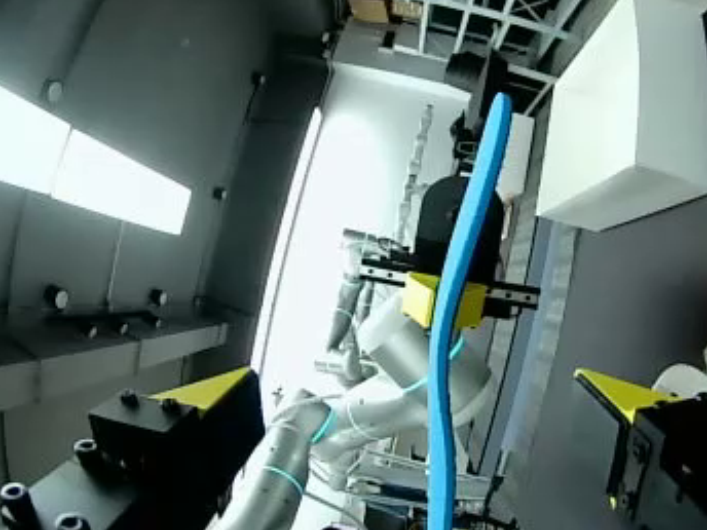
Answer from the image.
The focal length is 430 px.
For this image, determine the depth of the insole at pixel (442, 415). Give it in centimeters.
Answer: 19.2 cm
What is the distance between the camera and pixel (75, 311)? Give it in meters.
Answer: 2.749 m
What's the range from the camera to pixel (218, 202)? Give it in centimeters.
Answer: 493.2 cm
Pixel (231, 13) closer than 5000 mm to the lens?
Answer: yes
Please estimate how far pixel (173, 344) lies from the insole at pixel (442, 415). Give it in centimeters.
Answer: 402.3 cm
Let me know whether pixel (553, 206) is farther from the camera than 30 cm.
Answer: yes
